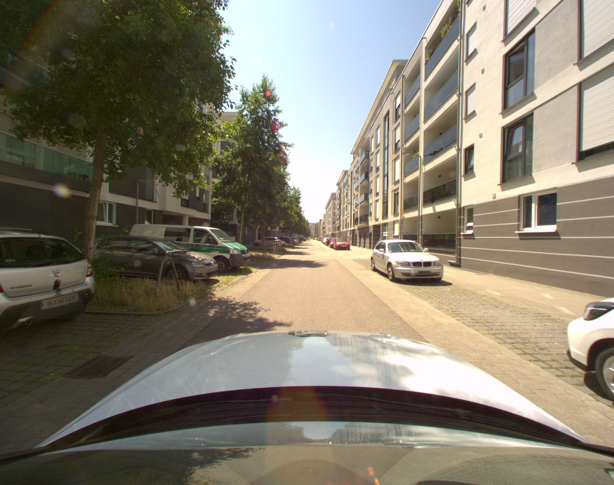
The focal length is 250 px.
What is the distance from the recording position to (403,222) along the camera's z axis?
20.3 metres

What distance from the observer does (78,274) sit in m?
3.91

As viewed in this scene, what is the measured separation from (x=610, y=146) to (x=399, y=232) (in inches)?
584

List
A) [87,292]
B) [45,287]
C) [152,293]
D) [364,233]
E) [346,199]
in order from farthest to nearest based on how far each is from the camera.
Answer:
[346,199] > [364,233] > [152,293] > [87,292] > [45,287]

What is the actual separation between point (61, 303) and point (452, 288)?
8718 millimetres

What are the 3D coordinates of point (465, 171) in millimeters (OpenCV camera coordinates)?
(7860, -3505, 12246)

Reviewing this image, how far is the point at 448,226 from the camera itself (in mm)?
16750

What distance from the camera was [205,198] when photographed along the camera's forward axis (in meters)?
25.0

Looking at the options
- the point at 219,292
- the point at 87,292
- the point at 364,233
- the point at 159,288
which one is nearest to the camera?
the point at 87,292

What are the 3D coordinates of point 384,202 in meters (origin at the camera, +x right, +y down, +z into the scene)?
(8.30, -4.19, 26.39)

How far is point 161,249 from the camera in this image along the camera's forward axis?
25.2ft

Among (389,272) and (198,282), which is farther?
(389,272)

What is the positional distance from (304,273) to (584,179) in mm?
9017

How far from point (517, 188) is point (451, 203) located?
4.28 metres

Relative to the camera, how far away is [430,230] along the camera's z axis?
16790mm

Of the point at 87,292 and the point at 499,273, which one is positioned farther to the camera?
the point at 499,273

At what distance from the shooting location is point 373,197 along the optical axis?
30.1 metres

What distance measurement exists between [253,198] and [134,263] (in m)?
13.4

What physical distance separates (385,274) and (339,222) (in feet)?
195

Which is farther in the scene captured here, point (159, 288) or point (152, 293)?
point (159, 288)

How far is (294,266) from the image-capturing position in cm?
1299

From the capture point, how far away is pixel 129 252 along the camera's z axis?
752 centimetres

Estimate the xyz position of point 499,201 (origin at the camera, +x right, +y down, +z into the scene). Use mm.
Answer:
(7711, -1631, 9940)
